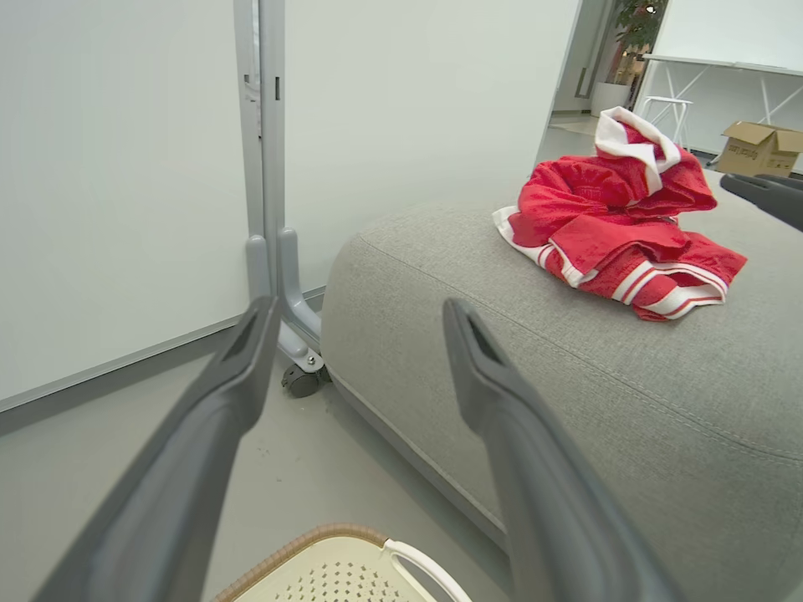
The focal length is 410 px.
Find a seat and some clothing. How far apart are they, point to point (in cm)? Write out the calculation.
Seat: at (607, 375), depth ≈ 34.5 cm
Clothing: at (616, 226), depth ≈ 37.7 cm
Offset in the image plane ≈ 13.6 cm
Depth offset = 37.7 − 34.5 = 3.2 cm
Straight-line distance = √(offset in the image plane² + depth offset²) = √(13.6² + 3.2²) = 14.0 cm
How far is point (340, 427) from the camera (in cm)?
67.7
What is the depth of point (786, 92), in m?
2.52
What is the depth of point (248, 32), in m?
0.60
